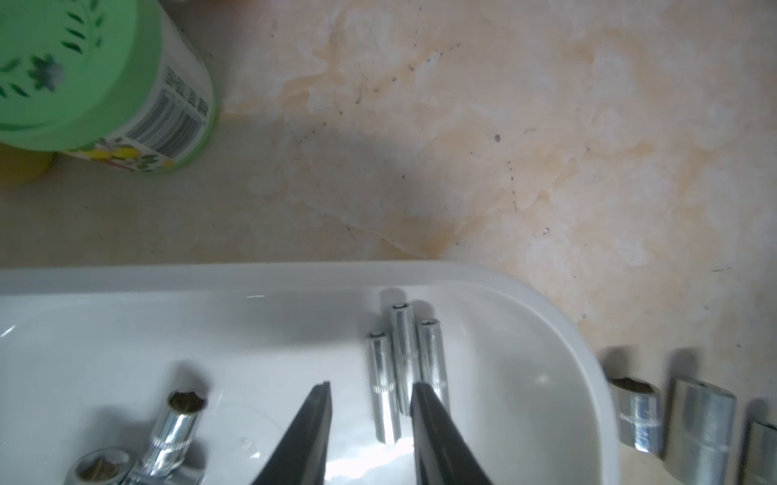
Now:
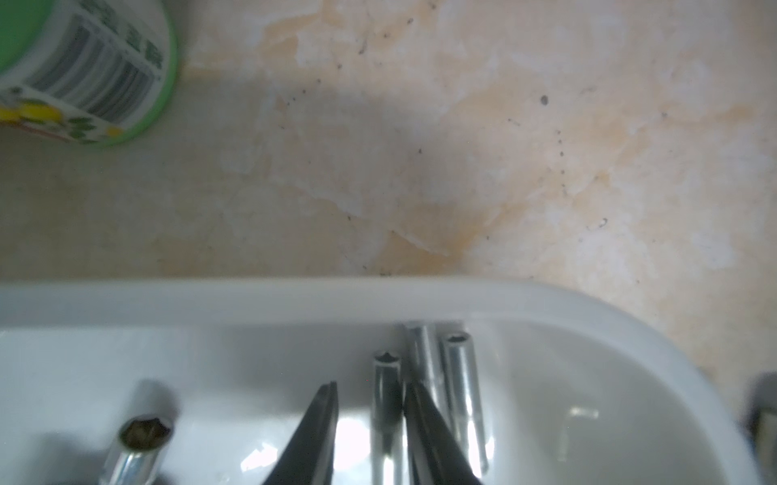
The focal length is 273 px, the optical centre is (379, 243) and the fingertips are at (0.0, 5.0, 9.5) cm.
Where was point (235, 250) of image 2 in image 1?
[258, 254]
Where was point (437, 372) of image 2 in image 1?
[413, 348]
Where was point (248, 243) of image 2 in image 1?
[269, 248]
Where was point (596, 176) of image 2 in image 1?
[539, 195]
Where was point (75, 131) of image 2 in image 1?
[142, 164]
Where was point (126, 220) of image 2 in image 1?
[172, 231]
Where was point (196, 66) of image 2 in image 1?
[230, 112]
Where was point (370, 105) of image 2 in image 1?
[364, 142]
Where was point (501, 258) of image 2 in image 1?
[468, 259]
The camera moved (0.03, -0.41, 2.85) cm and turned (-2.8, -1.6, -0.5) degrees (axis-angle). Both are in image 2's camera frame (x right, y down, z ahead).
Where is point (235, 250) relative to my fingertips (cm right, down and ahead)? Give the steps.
Same point in image 1: (258, 254)
Lens distortion: small
Corrected for the turn = (258, 254) rotated by (2.8, 1.6, 0.5) degrees = (267, 240)
Shift in x = 267 - 235 = 32 px
Pixels from centre = 267 - 379 = -112 px
Depth = (focal length × move right - pixels from centre × move ahead) / shift = (273 × 0.03 - (-112) × 2.85) / 32 = (8.19 - (-319.2)) / 32 = 327.39 / 32 = 10.2 cm
Right of the camera = (x - centre x) × depth / focal length = (235 - 379) × 10.2 / 273 = -5.4 cm
Down from the camera = (y - centre y) × depth / focal length = (250 - 243) × 10.2 / 273 = 0.3 cm
From the fingertips = (right, down, depth) - fingertips = (-5.4, 0.3, 10.2) - (0.0, 5.0, 9.5) = (-5.4, -4.7, 0.7) cm
Is that point where the fingertips would close? no
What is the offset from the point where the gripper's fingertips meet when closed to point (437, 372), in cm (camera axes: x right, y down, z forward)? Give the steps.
Same point in image 1: (413, 348)
Lens distortion: small
Corrected for the turn = (413, 348) rotated by (2.8, 1.6, 0.5) degrees = (419, 334)
Shift in y = 334 - 372 = -38 px
Pixels from centre = 334 - 243 = 91 px
Depth = (focal length × move down - pixels from centre × move ahead) / shift = (273 × (-0.41) - 91 × 2.85) / (-38) = (-111.93 - 259.35) / (-38) = -371.28 / (-38) = 9.8 cm
Right of the camera ≈ 2.1 cm
Down from the camera ≈ 4.3 cm
From the fingertips = (right, down, depth) - fingertips = (2.1, 4.3, 9.8) - (0.0, 5.0, 9.5) = (2.1, -0.7, 0.3) cm
Is that point where the fingertips would close? maybe
